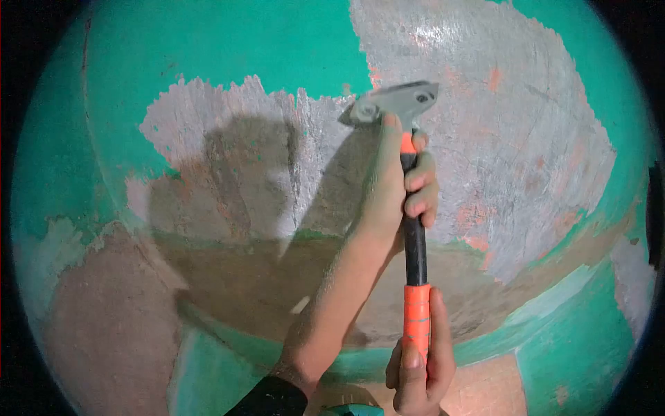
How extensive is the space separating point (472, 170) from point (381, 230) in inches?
7.64

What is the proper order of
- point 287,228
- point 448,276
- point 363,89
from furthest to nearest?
point 448,276 > point 287,228 > point 363,89

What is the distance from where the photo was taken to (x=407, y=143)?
18.1 centimetres

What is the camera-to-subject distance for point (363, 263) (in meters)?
0.200

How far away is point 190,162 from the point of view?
26.0 cm

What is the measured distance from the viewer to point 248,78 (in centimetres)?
19.4

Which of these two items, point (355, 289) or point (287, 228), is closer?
point (355, 289)

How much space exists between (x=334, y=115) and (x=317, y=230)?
7.10 inches

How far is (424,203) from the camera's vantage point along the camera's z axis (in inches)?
6.48

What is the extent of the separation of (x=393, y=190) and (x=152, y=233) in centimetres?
50.3

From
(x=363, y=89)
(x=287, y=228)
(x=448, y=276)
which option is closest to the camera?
(x=363, y=89)

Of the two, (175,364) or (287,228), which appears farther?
(175,364)

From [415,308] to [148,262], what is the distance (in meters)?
0.629

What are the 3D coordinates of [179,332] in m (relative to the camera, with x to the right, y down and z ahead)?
(-0.536, 0.397, 0.494)

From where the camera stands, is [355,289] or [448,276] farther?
[448,276]

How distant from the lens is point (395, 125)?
0.583 feet

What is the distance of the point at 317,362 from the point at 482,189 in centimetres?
35.9

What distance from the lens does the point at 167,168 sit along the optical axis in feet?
0.853

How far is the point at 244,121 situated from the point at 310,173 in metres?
0.113

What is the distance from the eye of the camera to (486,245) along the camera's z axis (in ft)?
1.153

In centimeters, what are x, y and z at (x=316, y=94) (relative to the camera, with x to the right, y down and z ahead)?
(-2.3, -13.7, 21.4)

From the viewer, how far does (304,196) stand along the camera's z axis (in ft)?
0.988

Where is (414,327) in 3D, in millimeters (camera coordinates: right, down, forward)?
(68, 98, 160)
